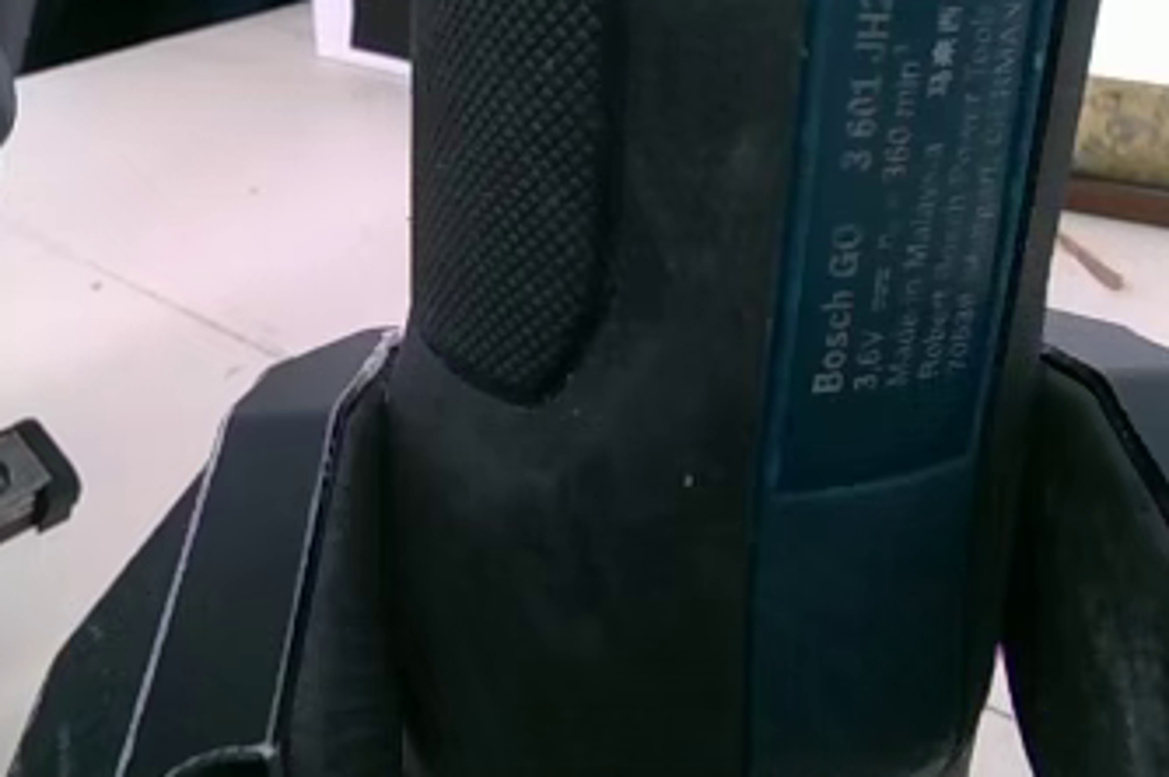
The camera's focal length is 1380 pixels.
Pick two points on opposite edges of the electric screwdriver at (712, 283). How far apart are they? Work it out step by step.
Physical size ~ 3.3 cm
Opposite edges: (415, 273), (1041, 296)
Apparent size = sqrt((1041 - 415)**2 + (296 - 273)**2) = 626 px
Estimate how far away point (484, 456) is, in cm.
7.4
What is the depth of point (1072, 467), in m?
0.075
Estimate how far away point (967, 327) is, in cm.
6.8
